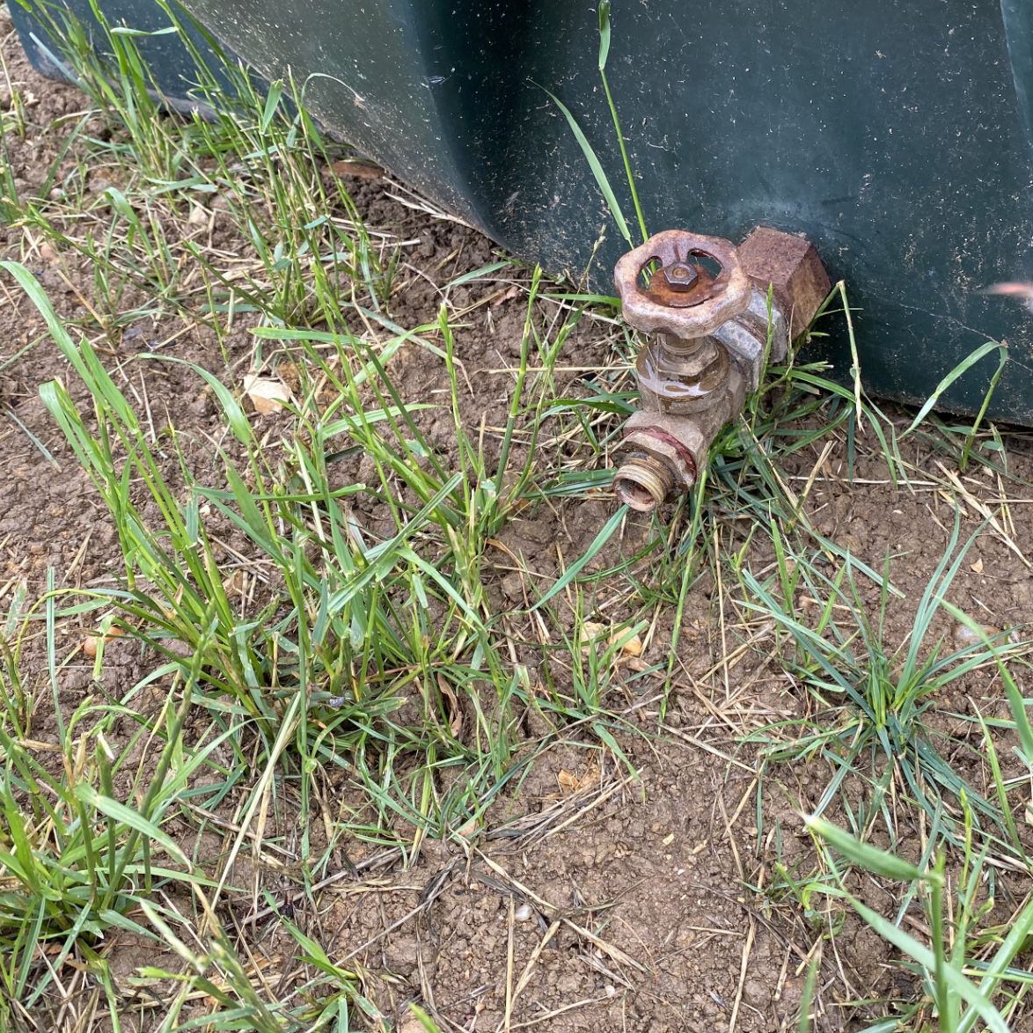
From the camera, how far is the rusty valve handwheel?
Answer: The depth of the rusty valve handwheel is 0.805 m.
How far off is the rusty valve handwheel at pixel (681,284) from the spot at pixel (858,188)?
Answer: distance from the spot at pixel (858,188) to the rusty valve handwheel at pixel (681,284) is roughly 0.095 m
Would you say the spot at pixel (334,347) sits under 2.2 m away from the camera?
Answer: yes
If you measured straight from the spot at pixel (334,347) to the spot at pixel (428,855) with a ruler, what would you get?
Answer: The distance separating the spot at pixel (334,347) and the spot at pixel (428,855) is roughly 0.291 m.
